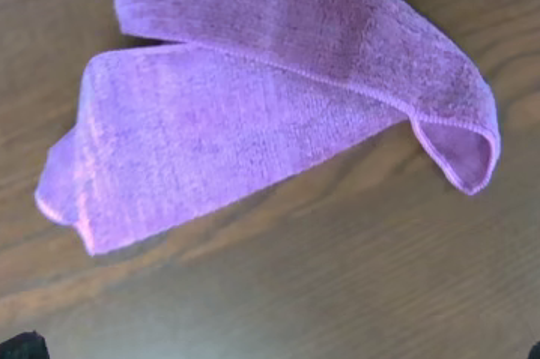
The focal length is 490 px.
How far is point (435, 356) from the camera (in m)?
0.297
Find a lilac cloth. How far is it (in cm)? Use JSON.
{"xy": [309, 63], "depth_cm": 27.6}
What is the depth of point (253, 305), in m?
0.297
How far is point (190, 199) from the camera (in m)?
0.281
